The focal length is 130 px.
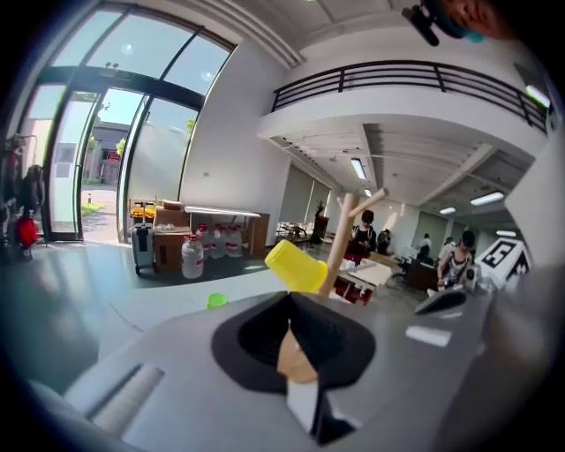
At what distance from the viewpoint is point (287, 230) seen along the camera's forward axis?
4.014m

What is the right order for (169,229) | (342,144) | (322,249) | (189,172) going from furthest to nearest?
(322,249) → (342,144) → (189,172) → (169,229)

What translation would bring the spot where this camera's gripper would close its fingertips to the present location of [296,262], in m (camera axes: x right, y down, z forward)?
(0.005, -0.003, 0.064)

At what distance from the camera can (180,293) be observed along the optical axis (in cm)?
30.0

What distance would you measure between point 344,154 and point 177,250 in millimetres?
3697

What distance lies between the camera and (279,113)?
6.566ft

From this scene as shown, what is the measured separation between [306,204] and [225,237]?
11.032 ft

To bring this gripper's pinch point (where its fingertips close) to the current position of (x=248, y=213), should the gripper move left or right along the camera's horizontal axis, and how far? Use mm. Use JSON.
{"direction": "left", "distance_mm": 688}

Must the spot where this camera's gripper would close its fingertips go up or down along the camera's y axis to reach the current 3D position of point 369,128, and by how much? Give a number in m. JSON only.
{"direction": "up", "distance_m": 1.625}

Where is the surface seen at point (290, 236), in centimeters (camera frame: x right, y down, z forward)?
(14.2, 34.2, 412.9)

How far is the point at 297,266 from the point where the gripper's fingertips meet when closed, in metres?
0.063

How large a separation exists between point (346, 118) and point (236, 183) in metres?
2.149

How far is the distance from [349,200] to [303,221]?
470.4 cm

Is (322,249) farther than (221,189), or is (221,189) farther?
(322,249)

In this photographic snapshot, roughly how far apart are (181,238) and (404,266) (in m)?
5.431

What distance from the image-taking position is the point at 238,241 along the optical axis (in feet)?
7.037

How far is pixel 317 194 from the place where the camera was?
16.451 ft

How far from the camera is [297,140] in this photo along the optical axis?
2.812 metres

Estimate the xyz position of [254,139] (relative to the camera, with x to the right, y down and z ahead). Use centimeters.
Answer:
(-65.4, -176.6, 243.4)

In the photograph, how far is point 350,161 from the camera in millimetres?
3115

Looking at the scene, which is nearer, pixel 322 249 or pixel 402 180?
pixel 402 180

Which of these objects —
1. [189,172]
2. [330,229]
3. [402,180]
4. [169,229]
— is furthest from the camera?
[330,229]

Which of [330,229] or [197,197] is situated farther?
[330,229]

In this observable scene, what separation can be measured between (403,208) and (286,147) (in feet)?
16.477

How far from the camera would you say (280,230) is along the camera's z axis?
382.6 centimetres

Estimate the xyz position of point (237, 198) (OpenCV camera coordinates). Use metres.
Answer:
(-0.980, -0.548, 2.572)

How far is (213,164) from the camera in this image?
2037 millimetres
